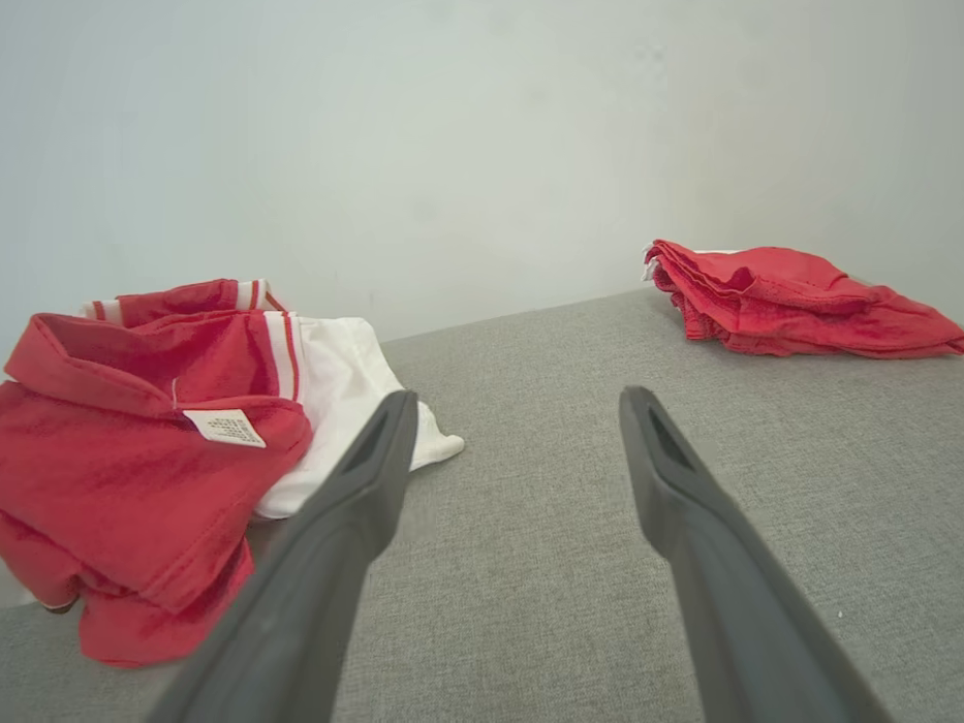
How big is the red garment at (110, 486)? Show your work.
Real size ~ 16.7 cm
Edges: (28, 588), (253, 312)
Apparent size = sqrt((253 - 28)**2 + (588 - 312)**2) = 356 px
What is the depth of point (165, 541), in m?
0.21
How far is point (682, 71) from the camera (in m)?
0.54
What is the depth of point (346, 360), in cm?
31.3
